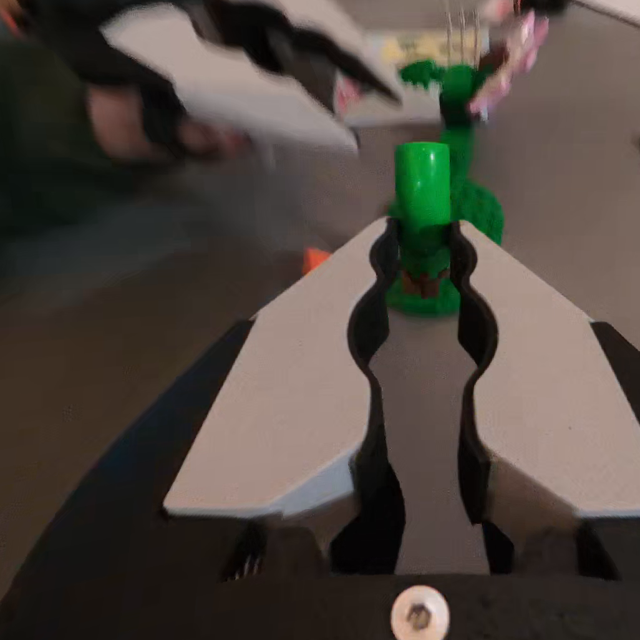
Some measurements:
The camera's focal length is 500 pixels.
camera to the point at (561, 116) distance pls
Options: 287 millimeters | 441 millimeters
287 millimeters
camera to the green build at (481, 208) distance pls
Options: 633 millimeters | 1005 millimeters | 399 millimeters | 251 millimeters
251 millimeters
camera to the point at (329, 436) distance pls
Options: 37 millimeters | 77 millimeters | 18 millimeters | 158 millimeters
77 millimeters
camera to the point at (125, 76) distance pls
Options: 183 millimeters | 350 millimeters
183 millimeters
camera to the point at (543, 321) distance pls
Options: 88 millimeters | 19 millimeters | 191 millimeters | 41 millimeters
88 millimeters
camera to the point at (259, 230) distance pls
Options: 583 millimeters | 291 millimeters
291 millimeters
What's the camera depth reading for the point at (327, 124)?
Options: 164 millimeters | 355 millimeters
164 millimeters
